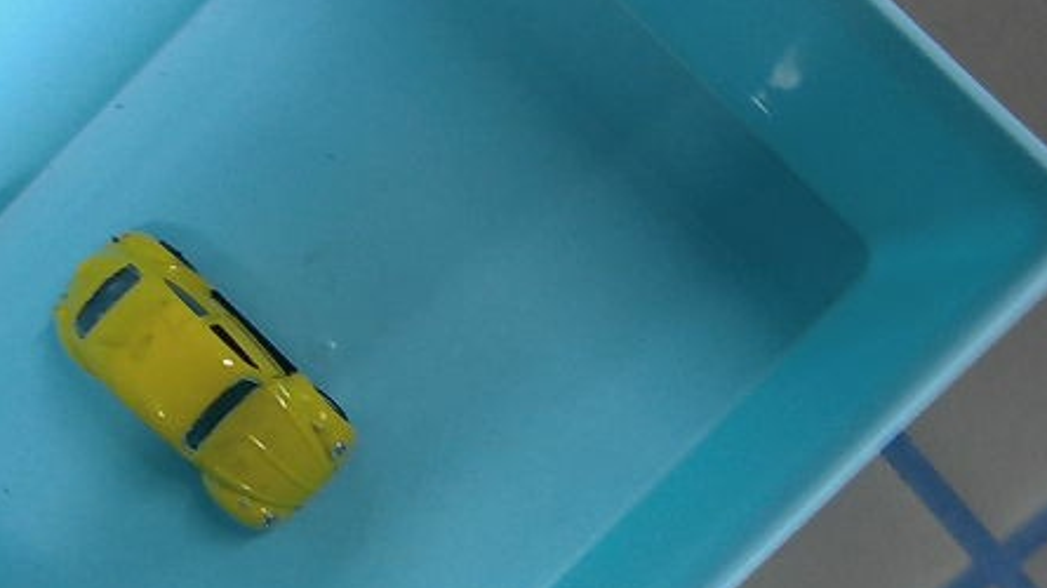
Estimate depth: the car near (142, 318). about 33.6 cm
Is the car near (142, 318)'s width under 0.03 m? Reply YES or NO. NO
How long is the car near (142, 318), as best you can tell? about 10.7 cm
